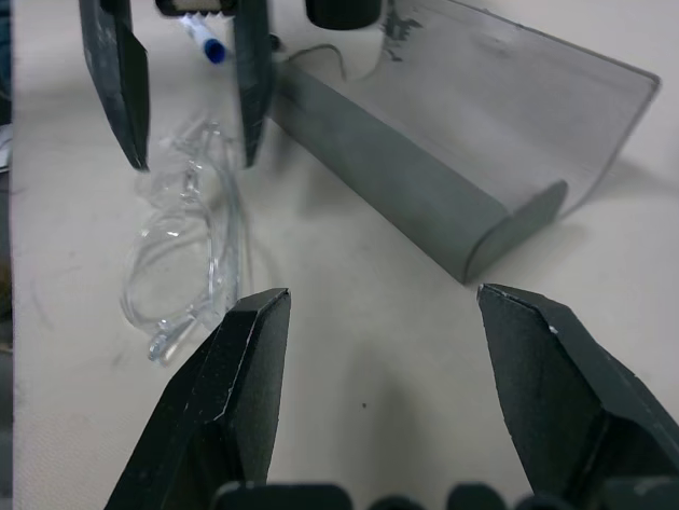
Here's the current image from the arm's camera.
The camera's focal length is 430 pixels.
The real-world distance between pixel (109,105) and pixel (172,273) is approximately 65 mm.
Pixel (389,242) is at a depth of 175 mm.
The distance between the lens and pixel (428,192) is 153 mm.
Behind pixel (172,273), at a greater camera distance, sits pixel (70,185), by 31 mm.
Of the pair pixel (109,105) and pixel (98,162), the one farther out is pixel (98,162).
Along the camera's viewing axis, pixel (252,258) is 170 mm out.
